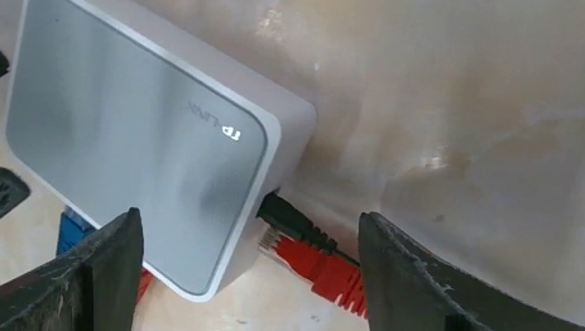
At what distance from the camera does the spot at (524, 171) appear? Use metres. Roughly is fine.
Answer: 0.14 m
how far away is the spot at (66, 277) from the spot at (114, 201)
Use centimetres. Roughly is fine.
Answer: 8 cm
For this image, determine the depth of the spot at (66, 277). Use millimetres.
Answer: 93 mm
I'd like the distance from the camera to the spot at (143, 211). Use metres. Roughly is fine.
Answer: 0.17 m
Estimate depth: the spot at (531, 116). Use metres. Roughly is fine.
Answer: 0.13 m
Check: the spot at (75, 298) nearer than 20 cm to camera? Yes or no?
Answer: yes
